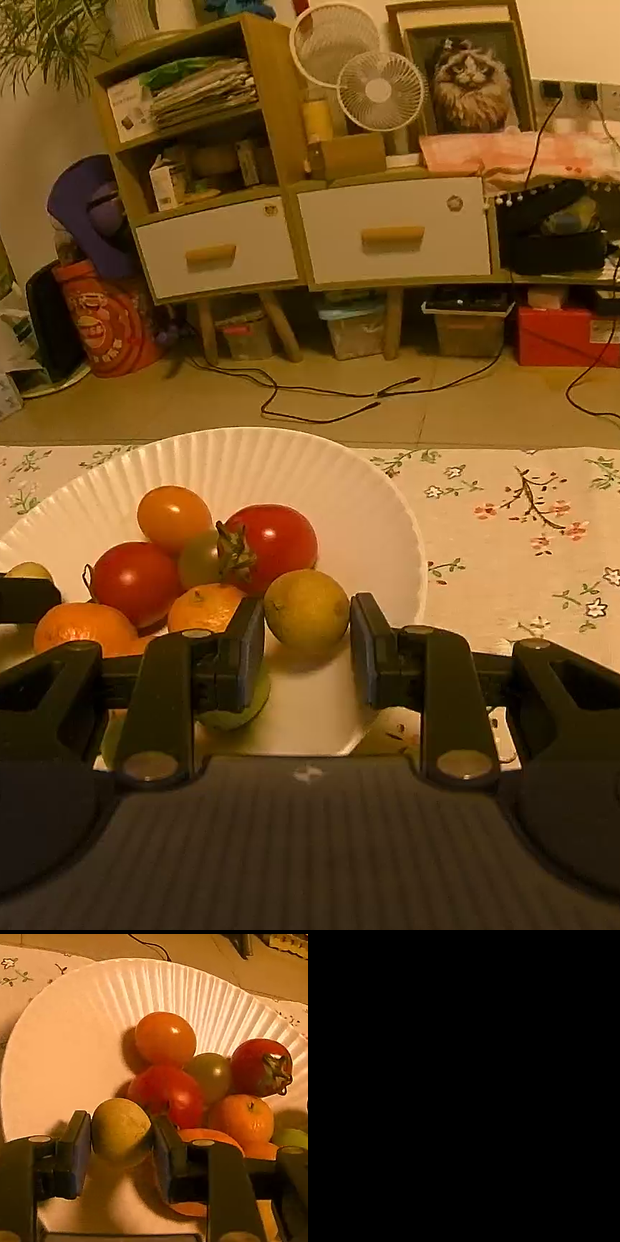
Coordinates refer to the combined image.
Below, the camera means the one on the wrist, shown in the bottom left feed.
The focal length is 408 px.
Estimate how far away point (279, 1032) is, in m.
0.262
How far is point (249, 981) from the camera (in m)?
1.131
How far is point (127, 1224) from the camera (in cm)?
15.3
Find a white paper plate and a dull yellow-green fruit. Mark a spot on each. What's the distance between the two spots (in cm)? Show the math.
White paper plate: at (67, 1050), depth ≈ 19.6 cm
Dull yellow-green fruit: at (120, 1133), depth ≈ 14.1 cm
Difference across the image ≈ 3.7 cm
Depth difference = 19.6 - 14.1 = 5.5 cm
Total distance = √(difference across the image² + depth difference²) = √(3.7² + 5.5²) = 6.6 cm
